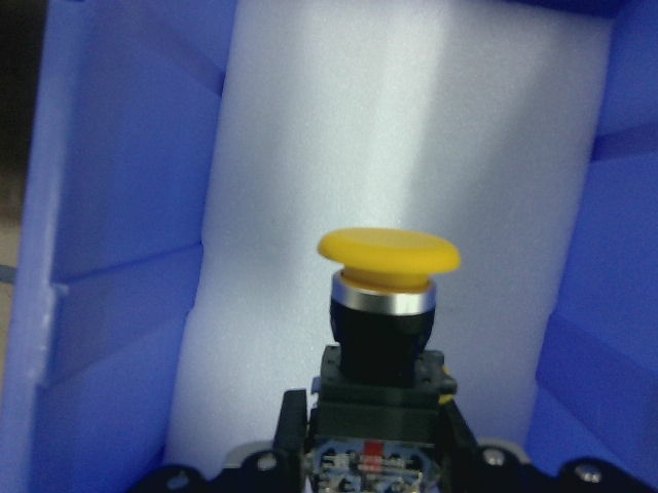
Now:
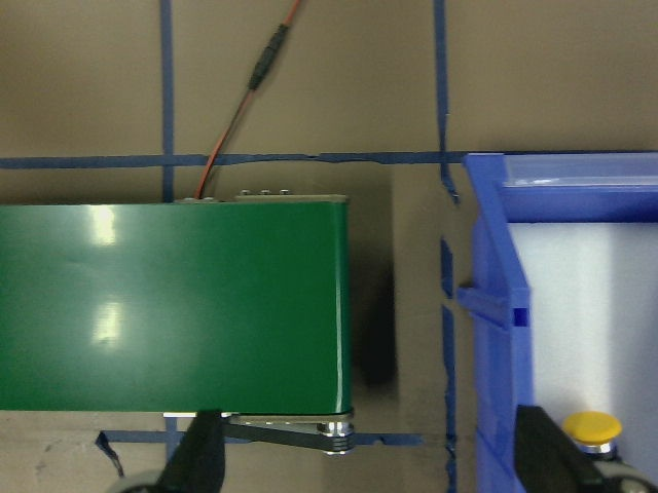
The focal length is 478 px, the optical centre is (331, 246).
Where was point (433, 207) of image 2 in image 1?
out of view
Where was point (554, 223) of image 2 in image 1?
out of view
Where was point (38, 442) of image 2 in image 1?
out of view
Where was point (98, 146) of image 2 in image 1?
out of view
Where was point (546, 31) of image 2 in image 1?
out of view
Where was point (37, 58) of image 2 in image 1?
out of view
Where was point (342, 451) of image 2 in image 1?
out of view
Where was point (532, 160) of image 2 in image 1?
out of view
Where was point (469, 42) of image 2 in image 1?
out of view
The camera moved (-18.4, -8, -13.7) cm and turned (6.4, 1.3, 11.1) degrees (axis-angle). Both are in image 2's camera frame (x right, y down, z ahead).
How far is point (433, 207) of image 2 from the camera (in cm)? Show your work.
Same point in image 1: out of view, so can't triangulate
Depth by eye ≈ 40.6 cm
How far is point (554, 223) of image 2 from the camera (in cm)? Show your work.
Same point in image 1: out of view, so can't triangulate
Depth by eye ≈ 37.0 cm
